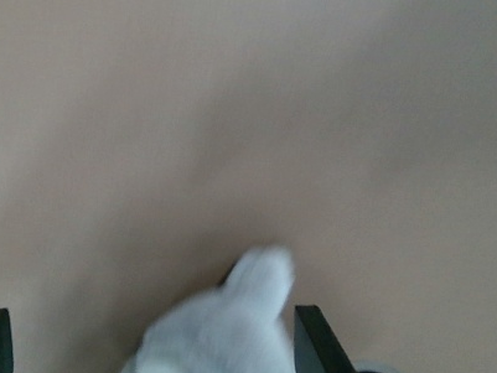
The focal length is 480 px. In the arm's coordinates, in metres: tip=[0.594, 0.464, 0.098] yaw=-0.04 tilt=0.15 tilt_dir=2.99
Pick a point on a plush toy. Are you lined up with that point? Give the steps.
Plush toy: at (211, 371)
Going straight down, the gripper lands at: (189, 233)
Error right in the picture ≈ 0.017 m
Error up in the picture ≈ -0.041 m
Picture right, in the arm's axes = (cos(yaw), sin(yaw)) = (cos(-0.04), sin(-0.04)) = (0.999, -0.040)
Picture up, in the arm's axes = (-sin(yaw), cos(yaw)) = (0.040, 0.999)
Move = error right × picture right + error up × picture up = 0.017 × (0.999, -0.040) + (-0.041) × (0.040, 0.999) = (0.015, -0.042) m
Goal = tip + move = (0.594, 0.464) + (0.015, -0.042) = (0.609, 0.422) m
Distance to move = √(0.015² + (-0.042)²) = 0.045 m
Lined up (within 0.02 m)? 0.045 ≥ 0.02, so no
